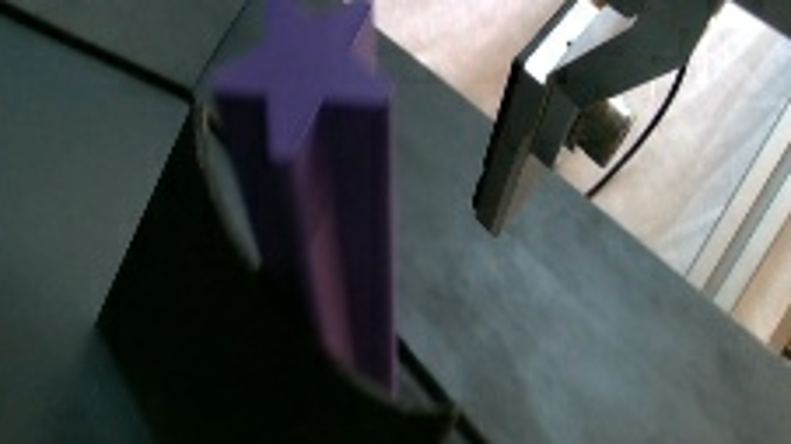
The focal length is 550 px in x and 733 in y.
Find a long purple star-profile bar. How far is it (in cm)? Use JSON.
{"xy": [302, 117], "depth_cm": 12.1}
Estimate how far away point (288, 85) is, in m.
0.126
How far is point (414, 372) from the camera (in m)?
0.374
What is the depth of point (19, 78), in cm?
32.2
